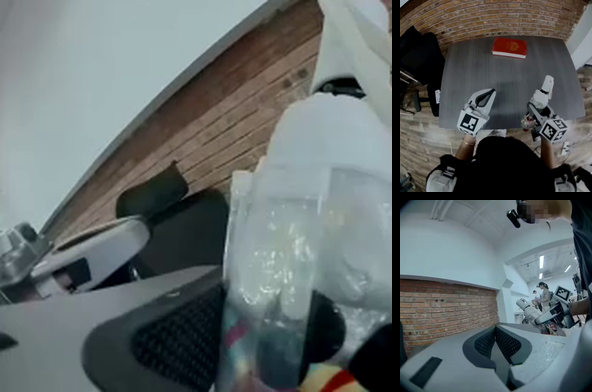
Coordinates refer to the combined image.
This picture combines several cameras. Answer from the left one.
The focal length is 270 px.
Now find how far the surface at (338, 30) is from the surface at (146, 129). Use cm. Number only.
148.1
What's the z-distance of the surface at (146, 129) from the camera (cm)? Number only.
149.6
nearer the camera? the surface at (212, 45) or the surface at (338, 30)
surface at (338, 30)
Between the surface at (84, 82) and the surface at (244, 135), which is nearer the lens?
surface at (244, 135)
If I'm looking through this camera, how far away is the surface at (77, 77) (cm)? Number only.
151.6
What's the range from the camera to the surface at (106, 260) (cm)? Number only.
25.0
